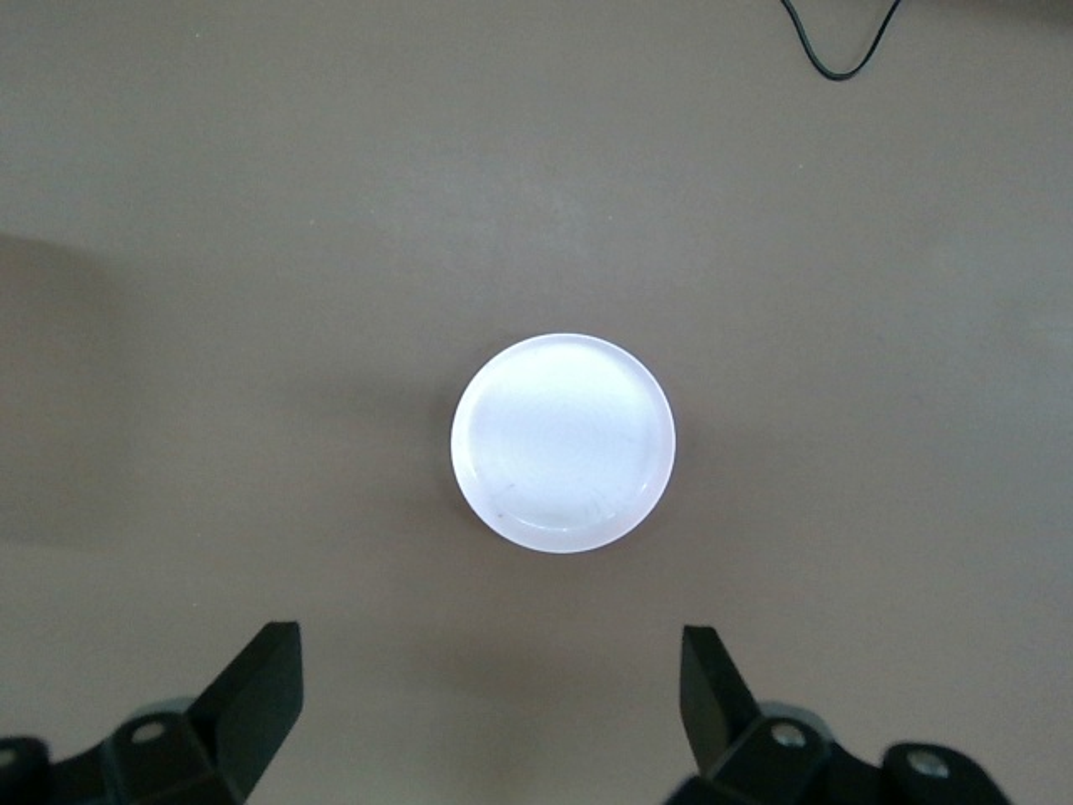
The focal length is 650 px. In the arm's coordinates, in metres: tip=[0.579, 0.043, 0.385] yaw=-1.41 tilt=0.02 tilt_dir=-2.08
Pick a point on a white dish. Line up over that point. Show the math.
White dish: at (564, 423)
Going straight down, the gripper lands at: (517, 419)
Offset right in the image ~ 0.040 m
Offset up in the image ~ -0.004 m
Image right, in the arm's axes = (cos(yaw), sin(yaw)) = (cos(-1.41), sin(-1.41)) = (0.160, -0.987)
Image up, in the arm's axes = (-sin(yaw), cos(yaw)) = (0.987, 0.160)
Move = offset right * image right + offset up * image up = 0.040 * (0.160, -0.987) + (-0.004) * (0.987, 0.160) = (0.002, -0.040) m
Goal = tip + move = (0.579, 0.043) + (0.002, -0.040) = (0.581, 0.003) m
Length of the move = sqrt(0.002**2 + (-0.040)**2) = 0.040 m
Lined up before the move (within 0.02 m)? 0.040 >= 0.02, so no
